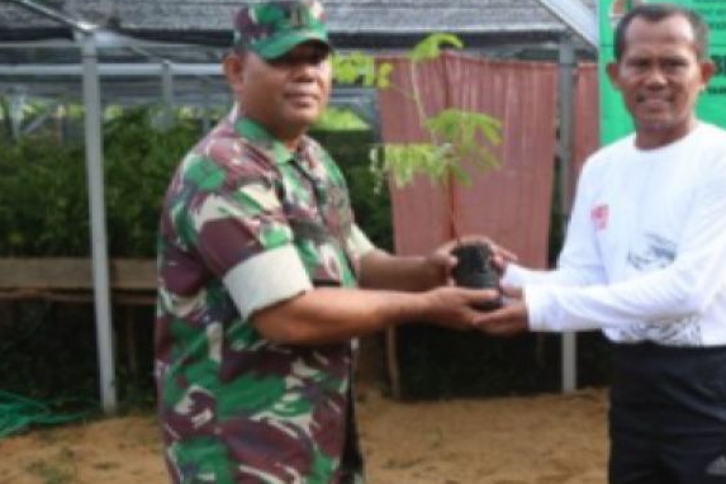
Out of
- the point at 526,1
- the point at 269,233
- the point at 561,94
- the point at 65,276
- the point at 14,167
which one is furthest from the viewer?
the point at 14,167

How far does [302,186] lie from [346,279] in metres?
0.27

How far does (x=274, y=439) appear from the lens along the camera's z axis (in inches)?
95.8

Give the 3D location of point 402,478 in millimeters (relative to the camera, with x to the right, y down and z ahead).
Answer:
(225, 1328, 5620)

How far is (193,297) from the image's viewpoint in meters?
2.46

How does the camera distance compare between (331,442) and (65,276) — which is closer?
(331,442)

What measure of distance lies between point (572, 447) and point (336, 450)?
374 cm

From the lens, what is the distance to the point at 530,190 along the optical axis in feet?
19.2

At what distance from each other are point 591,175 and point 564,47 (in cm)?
352

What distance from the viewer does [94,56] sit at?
650 cm

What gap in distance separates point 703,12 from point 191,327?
2000 millimetres

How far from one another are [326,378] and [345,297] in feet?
0.91

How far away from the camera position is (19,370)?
25.7 ft

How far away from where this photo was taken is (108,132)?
8.80 m

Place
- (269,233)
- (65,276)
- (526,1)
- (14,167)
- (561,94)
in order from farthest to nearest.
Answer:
(14,167), (65,276), (561,94), (526,1), (269,233)

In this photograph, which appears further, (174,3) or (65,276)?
(65,276)

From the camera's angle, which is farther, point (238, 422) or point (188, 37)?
point (188, 37)

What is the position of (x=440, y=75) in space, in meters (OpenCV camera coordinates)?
(0.42, -0.90, 5.42)

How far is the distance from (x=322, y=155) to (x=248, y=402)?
0.70 m

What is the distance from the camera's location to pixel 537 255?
19.3 feet

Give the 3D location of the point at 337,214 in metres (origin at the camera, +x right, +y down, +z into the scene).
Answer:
(-0.06, -0.07, 2.69)

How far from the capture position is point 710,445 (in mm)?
2380

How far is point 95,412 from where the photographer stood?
6.97m
